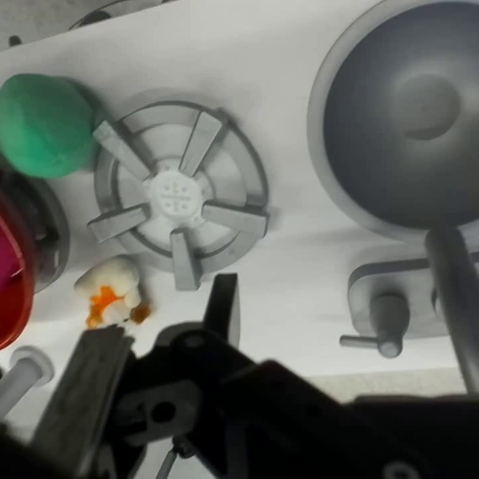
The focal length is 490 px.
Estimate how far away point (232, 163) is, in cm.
34.2
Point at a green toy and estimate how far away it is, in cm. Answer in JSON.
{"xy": [42, 114], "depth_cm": 31.1}
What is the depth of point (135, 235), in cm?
37.7
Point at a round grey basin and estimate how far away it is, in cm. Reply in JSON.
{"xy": [441, 118], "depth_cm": 31.1}
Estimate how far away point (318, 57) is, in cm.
30.7
